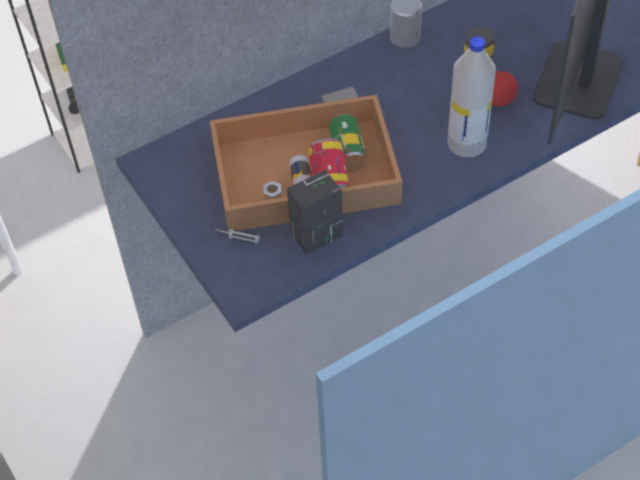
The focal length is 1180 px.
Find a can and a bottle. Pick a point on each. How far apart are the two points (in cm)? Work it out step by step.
Can: pixel (328, 160), depth ~ 249.1 cm
Bottle: pixel (471, 100), depth ~ 248.3 cm
Difference across the image ~ 32.7 cm
Depth difference = 249.1 - 248.3 = 0.8 cm
Straight-line distance = sqrt(difference across the image**2 + depth difference**2) = sqrt(32.7**2 + 0.8**2) = 32.7 cm
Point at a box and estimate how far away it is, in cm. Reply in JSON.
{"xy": [315, 211], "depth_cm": 238.7}
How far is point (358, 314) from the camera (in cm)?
351.3
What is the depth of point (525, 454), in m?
2.803
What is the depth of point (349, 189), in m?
2.488
